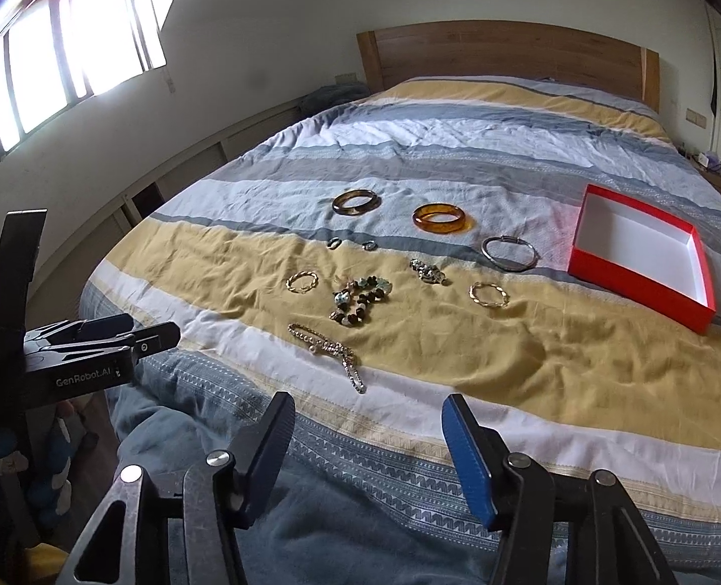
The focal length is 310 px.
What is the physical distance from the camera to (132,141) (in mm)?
1031

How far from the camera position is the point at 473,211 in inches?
16.85

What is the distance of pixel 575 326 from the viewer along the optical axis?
0.25 m

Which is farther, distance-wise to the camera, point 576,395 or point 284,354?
point 284,354

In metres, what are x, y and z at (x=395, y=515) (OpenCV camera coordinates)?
(0.022, 0.146, 0.165)

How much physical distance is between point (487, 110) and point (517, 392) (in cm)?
116.2

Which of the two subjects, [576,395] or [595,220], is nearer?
[576,395]

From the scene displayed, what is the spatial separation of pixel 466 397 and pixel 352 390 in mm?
94

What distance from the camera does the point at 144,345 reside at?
163 mm

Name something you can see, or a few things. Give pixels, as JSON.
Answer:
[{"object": "wooden headboard", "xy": [503, 53]}, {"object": "window", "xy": [70, 53]}]

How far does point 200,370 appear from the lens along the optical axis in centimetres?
27.8

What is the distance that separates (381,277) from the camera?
0.35 metres

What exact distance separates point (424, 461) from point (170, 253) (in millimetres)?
587

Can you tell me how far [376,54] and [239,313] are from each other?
6.600ft

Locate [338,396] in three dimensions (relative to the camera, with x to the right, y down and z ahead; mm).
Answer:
(-18, 85, 244)

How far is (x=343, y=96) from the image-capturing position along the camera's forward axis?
174.8 centimetres

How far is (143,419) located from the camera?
0.921 feet

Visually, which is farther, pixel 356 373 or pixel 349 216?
pixel 349 216
